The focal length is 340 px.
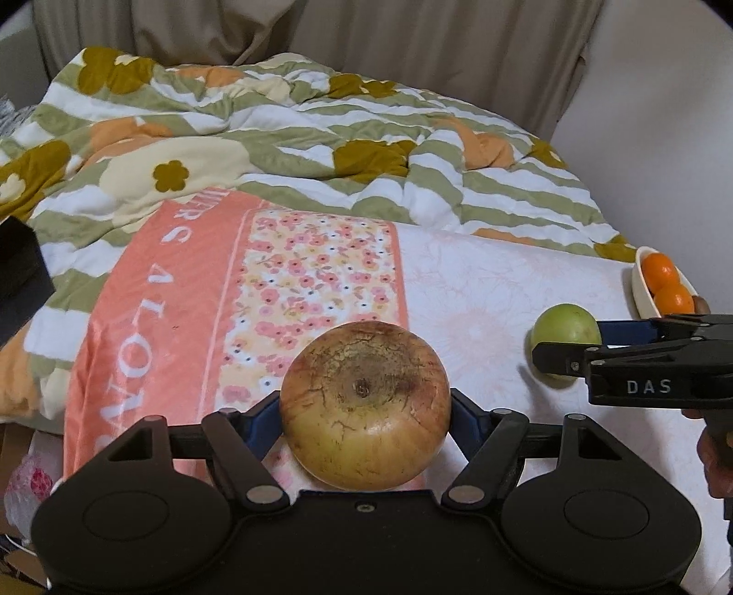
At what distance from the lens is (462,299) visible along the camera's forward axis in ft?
0.771

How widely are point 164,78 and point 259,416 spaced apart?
89.2 centimetres

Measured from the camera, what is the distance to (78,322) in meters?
0.338

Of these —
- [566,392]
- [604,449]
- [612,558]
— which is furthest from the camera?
[566,392]

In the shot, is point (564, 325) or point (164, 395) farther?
point (564, 325)

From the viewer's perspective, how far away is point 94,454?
113 millimetres

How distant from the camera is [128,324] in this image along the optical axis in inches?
6.28

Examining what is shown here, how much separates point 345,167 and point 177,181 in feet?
0.993

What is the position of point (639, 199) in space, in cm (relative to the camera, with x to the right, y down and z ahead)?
(84.7, -37.0, 76.0)

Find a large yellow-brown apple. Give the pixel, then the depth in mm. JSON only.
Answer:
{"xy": [363, 404], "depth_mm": 115}

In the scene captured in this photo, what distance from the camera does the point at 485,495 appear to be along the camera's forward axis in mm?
61

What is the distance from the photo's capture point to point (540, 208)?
2.315ft

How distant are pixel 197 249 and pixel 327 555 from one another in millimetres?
207

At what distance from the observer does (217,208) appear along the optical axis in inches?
9.24

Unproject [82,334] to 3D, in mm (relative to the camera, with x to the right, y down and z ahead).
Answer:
(-372, 21, 334)

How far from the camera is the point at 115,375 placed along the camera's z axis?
0.145m

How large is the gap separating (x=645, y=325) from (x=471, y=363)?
0.448ft

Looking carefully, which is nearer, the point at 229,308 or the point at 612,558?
the point at 612,558

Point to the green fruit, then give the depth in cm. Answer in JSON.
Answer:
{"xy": [566, 331], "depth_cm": 18.8}
